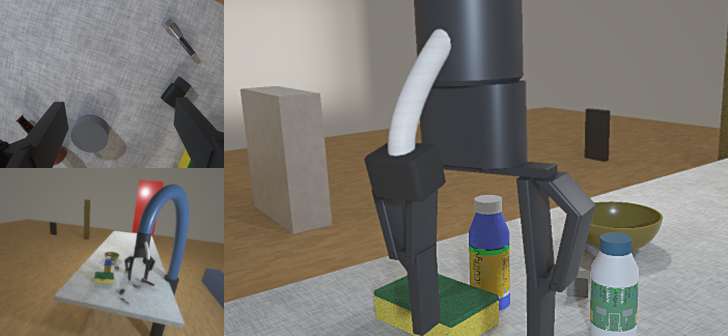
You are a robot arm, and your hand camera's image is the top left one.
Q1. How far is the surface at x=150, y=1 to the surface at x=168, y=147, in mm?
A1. 200 millimetres

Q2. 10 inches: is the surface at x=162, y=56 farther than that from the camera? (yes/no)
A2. no

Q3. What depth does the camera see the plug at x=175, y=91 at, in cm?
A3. 21 centimetres

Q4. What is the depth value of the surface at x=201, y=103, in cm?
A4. 23 centimetres

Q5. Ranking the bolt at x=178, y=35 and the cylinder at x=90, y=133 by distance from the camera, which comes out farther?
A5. the cylinder

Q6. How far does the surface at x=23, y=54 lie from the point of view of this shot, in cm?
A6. 22 centimetres

